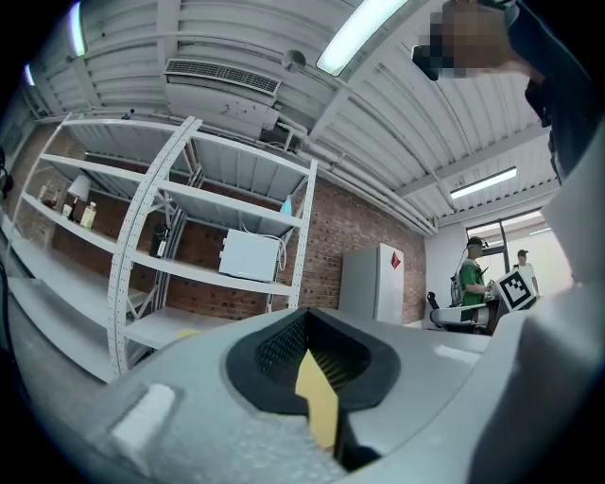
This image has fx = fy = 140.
Q1. Roughly how far is pixel column 217, row 253 from pixel column 343, row 281 in the actual scene? Say it as you would aloud.
A1. one hundred thirty-six centimetres

Q2. If you measured from the camera, how much farther would pixel column 217, row 253 be than pixel column 265, row 159? Say it as you would aloud.
A2. thirty-one centimetres

Q3. What's the camera's distance to pixel column 333, row 229? Say it as you would aloud.
A3. one hundred eighty-four centimetres

Q4. Tell me how far into the scene pixel column 198, row 192 sits, measured from the camera. Say it as you would aloud.
A4. sixty-five centimetres

Q5. Depth of pixel column 343, row 281 from the viewer? Say it as you would aloud.
A5. one hundred fifty-nine centimetres

